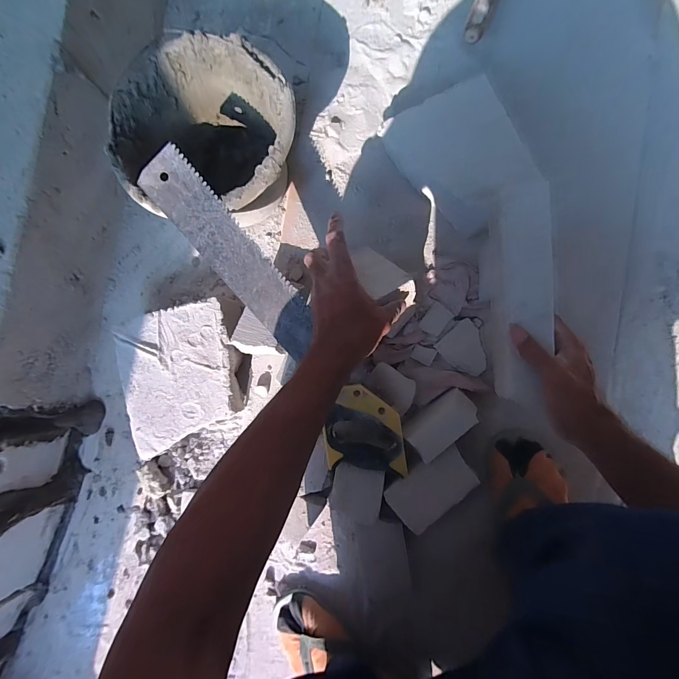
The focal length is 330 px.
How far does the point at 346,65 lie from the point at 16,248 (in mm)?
593

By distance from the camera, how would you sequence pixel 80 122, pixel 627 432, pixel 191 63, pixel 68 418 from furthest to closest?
pixel 68 418, pixel 80 122, pixel 191 63, pixel 627 432

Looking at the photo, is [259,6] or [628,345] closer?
[628,345]

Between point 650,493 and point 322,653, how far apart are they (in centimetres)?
48.0

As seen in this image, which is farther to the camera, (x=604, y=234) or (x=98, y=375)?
(x=98, y=375)

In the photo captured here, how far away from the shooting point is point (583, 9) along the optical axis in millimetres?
507

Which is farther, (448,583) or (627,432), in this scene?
(448,583)

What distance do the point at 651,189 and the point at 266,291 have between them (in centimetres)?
58.5

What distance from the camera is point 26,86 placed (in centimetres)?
48.3

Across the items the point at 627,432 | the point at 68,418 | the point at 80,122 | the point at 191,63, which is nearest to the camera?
the point at 627,432

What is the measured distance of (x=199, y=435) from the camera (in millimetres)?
580

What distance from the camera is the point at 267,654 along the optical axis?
1.769 ft

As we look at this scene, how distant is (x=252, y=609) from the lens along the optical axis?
21.35 inches

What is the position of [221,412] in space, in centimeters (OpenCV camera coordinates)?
(-18.1, 11.3, 50.5)

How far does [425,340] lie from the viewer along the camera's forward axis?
51.2 centimetres

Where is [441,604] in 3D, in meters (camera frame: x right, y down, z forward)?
(0.153, 0.397, 0.492)

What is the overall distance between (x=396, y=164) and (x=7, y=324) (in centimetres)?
63.6

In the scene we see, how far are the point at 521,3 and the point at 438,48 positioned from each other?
0.454 feet

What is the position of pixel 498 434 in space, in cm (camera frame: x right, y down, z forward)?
(23.9, 14.2, 49.2)

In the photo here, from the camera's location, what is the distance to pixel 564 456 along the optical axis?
1.537ft

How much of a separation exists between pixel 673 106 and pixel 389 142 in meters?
0.423

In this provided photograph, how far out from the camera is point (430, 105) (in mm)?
486

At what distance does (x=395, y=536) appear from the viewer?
501mm
